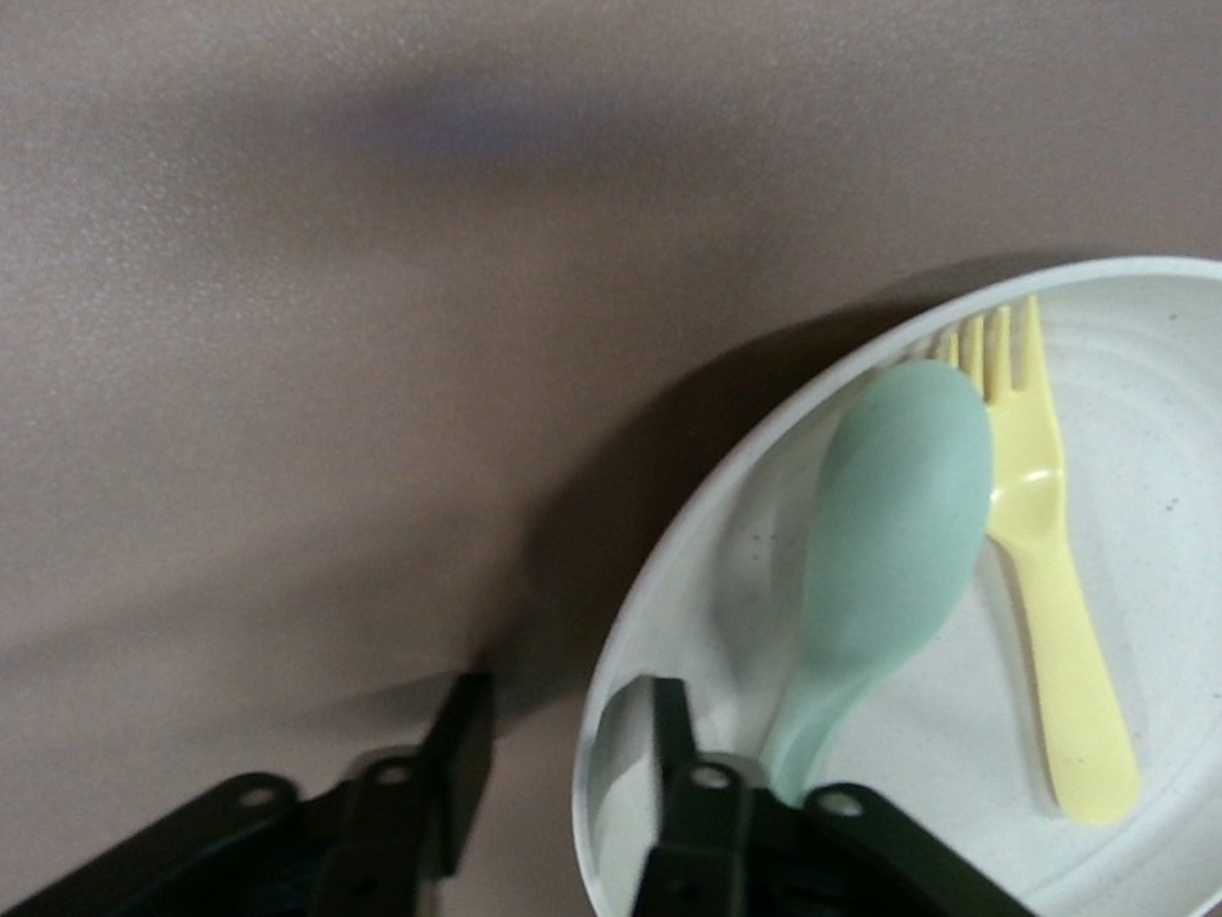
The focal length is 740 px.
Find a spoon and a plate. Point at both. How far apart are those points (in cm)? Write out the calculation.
Spoon: pixel (905, 476), depth: about 13.4 cm
Plate: pixel (944, 740), depth: about 19.2 cm
Gap across the image: about 7.7 cm
Depth gap = 19.2 - 13.4 = 5.8 cm
Distance = sqrt(gap across the image^2 + depth gap^2) = sqrt(7.7^2 + 5.8^2) = 9.6 cm
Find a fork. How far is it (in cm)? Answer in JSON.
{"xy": [1093, 763], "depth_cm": 19.6}
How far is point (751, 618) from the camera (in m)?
0.16
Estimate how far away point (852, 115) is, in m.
0.14
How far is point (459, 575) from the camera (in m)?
0.15
